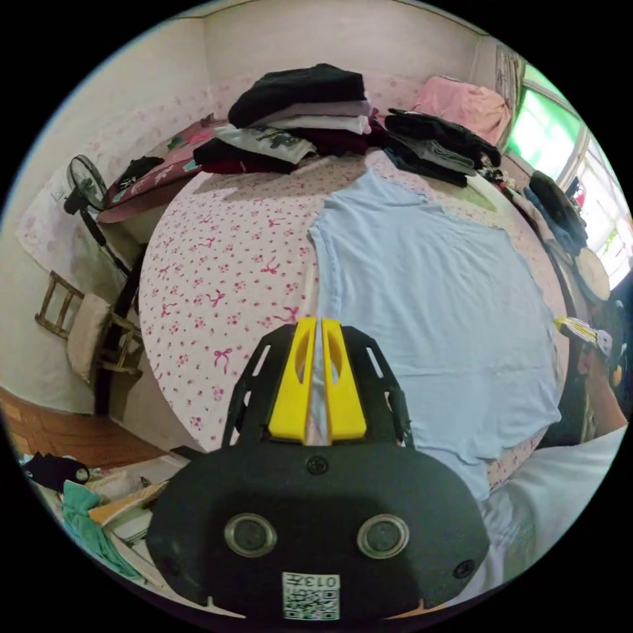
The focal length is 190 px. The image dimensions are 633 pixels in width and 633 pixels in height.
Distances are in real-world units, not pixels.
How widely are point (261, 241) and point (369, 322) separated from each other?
0.728 feet

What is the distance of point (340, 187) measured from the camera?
0.361 m

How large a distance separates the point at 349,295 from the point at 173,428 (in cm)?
136.7

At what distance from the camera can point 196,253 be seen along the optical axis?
28.8 centimetres

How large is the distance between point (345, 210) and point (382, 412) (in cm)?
36.5

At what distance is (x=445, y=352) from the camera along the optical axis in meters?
0.221

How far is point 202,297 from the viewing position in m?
0.253

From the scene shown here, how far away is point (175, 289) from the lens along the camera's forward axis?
0.853 feet

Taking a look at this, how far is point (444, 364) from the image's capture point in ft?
0.705

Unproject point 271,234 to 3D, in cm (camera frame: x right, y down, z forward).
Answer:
(-8.3, -15.3, 29.9)

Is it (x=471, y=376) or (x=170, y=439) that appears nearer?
(x=471, y=376)

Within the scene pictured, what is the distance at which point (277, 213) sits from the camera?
12.64 inches

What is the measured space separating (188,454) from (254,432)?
1.194 m

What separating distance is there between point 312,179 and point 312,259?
267 mm

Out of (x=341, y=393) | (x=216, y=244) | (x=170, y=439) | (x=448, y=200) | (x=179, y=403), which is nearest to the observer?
(x=341, y=393)

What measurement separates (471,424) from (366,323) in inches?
8.38

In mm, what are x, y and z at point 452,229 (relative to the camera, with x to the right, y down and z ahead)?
(295, -203, 319)

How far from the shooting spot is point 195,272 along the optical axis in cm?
27.1

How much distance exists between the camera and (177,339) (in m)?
0.227

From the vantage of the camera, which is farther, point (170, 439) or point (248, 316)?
point (170, 439)

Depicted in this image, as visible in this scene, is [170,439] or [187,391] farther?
[170,439]

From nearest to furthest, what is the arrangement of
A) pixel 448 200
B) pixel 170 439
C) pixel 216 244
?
pixel 216 244 → pixel 448 200 → pixel 170 439

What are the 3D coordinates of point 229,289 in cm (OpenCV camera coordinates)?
(-13.4, -4.9, 25.7)
